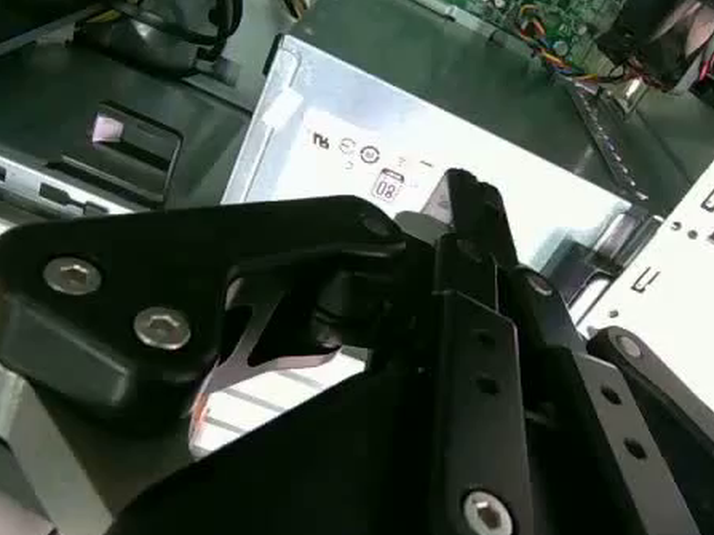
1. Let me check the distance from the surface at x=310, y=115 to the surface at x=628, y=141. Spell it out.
Fifteen centimetres
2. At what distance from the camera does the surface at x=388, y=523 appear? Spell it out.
Seven centimetres
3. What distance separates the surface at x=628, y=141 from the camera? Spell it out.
Twenty-eight centimetres
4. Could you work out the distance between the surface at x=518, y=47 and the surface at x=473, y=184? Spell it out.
Twenty-two centimetres
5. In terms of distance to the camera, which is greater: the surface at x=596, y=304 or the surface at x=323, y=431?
The surface at x=596, y=304
